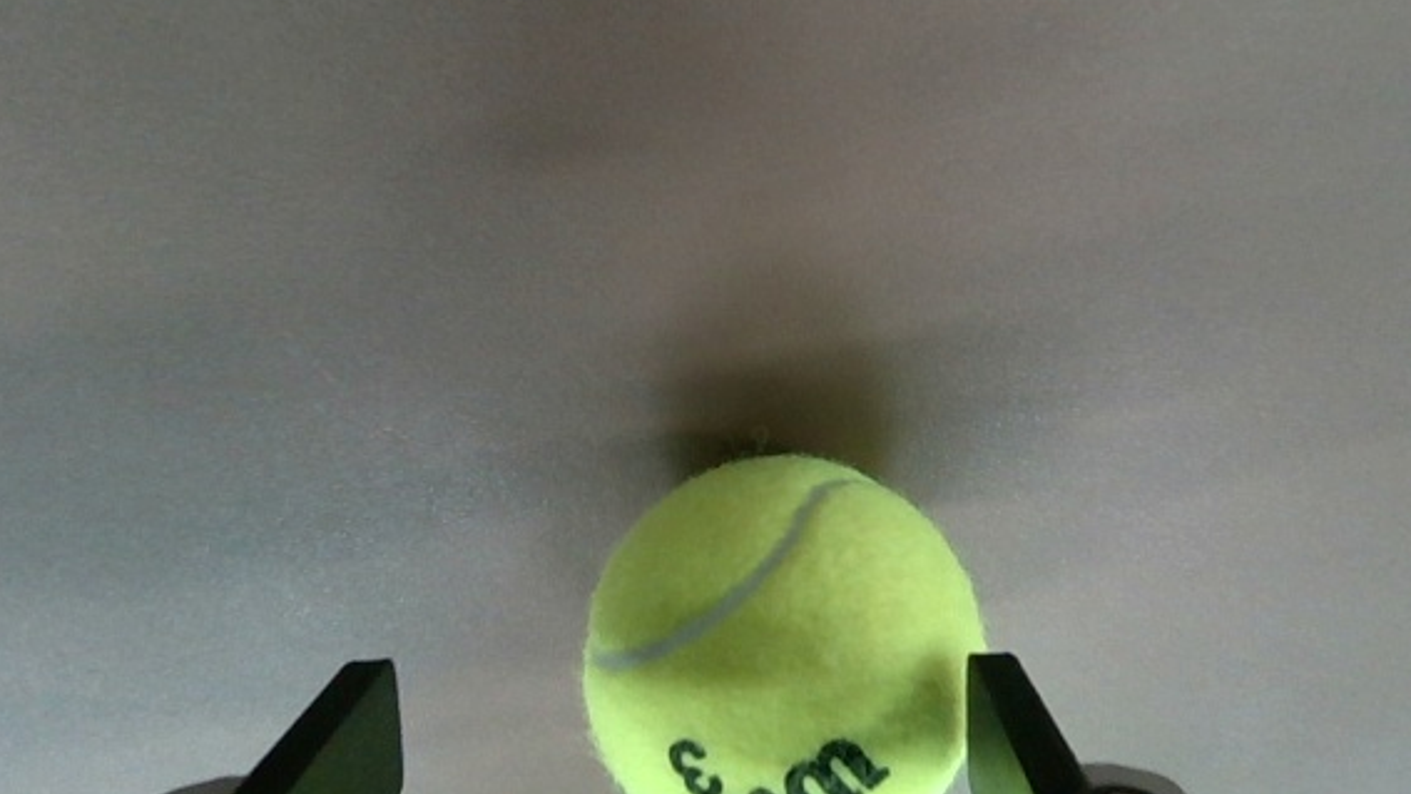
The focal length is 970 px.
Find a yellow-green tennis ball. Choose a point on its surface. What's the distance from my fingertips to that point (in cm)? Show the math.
Where the fingertips would meet: pixel (683, 673), depth ≈ 16.4 cm
Yellow-green tennis ball: pixel (782, 630), depth ≈ 13.8 cm
Forward = object depth − fingertip depth = 13.8 − 16.4 = -2.6 cm
Right of the fingertips ≈ 1.6 cm
Down from the fingertips ≈ -1.5 cm
Distance = √(forward² + right² + down²) = √((-2.6)² + 1.6² + (-1.5)²) = 3.4 cm
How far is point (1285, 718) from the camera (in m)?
0.247
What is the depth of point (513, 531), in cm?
19.0
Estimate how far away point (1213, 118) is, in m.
0.135
